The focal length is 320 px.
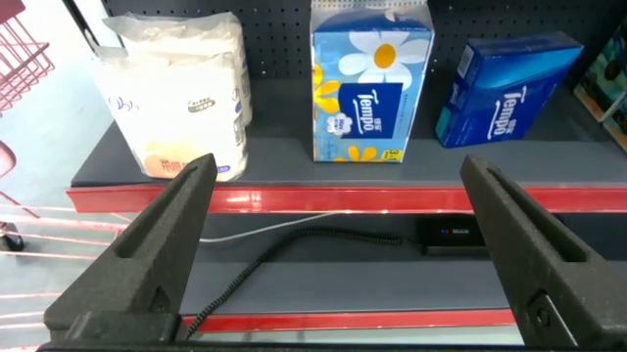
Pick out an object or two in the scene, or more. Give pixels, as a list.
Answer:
- cable (306, 233)

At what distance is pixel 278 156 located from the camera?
19.56 inches

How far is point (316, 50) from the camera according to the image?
0.359 meters

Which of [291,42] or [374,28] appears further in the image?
[291,42]

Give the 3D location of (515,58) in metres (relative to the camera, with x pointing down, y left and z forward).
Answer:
(-0.153, -0.255, 0.412)

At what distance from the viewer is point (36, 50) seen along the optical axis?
466 millimetres

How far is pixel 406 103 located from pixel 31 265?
95.9 centimetres

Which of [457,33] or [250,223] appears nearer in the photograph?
[457,33]

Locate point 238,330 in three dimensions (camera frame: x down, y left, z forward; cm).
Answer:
(33.4, 16.6, 70.9)

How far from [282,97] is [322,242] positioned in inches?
16.08

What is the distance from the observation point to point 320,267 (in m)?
0.795

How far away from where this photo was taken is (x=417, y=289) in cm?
75.7

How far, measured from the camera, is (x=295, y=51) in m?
0.602

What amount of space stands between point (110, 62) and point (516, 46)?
0.504 meters

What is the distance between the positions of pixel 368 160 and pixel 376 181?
0.035m

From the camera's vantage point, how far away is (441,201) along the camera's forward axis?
0.464 metres

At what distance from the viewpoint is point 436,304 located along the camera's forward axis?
734 mm

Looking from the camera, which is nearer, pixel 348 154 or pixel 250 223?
pixel 348 154
